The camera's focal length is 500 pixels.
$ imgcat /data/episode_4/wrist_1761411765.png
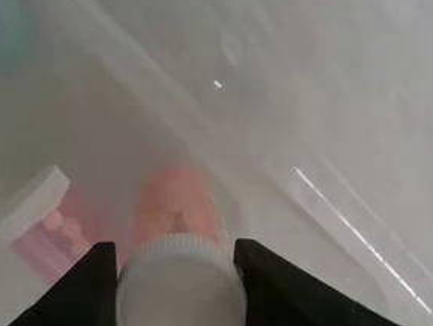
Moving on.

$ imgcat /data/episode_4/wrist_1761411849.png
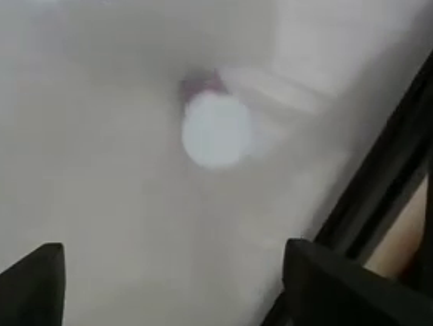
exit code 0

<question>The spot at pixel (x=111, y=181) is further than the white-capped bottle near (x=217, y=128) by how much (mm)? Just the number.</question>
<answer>75</answer>
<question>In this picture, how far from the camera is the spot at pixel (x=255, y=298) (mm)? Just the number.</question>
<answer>285</answer>
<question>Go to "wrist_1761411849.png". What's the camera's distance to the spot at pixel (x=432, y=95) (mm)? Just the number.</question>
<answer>230</answer>
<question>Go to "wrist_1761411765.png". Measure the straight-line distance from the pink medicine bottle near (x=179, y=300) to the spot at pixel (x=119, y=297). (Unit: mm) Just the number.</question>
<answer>11</answer>
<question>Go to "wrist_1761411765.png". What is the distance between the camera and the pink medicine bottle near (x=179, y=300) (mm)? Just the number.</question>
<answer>95</answer>
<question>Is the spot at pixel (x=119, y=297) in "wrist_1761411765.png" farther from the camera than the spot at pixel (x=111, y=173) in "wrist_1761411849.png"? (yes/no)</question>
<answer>No.</answer>
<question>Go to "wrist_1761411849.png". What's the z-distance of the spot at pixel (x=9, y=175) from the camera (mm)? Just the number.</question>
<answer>253</answer>
